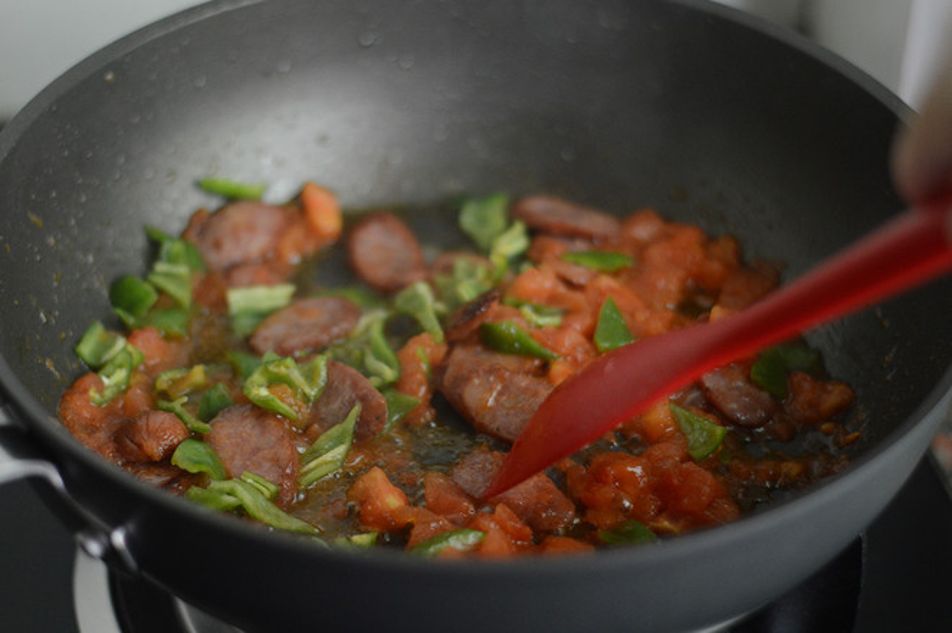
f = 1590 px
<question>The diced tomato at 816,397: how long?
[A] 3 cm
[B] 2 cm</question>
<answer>B</answer>
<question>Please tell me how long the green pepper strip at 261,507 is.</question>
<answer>4 cm</answer>
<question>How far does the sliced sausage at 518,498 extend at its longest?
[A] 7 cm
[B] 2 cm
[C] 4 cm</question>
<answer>C</answer>
